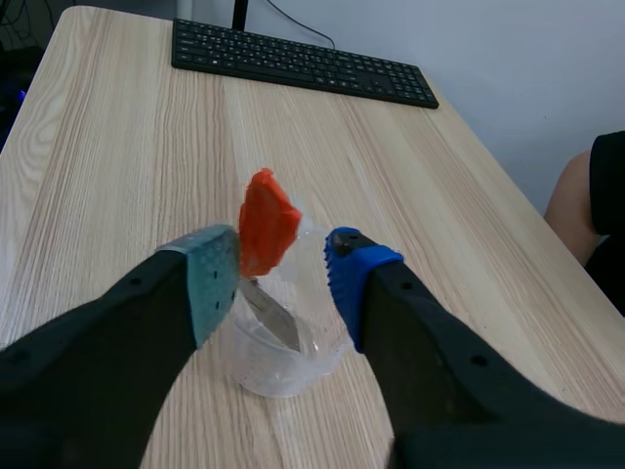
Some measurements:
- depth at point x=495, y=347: 33.4 centimetres
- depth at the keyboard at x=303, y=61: 57.4 centimetres
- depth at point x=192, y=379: 24.8 centimetres
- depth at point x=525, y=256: 43.1 centimetres
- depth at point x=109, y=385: 7.2 centimetres
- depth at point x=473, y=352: 6.6 centimetres
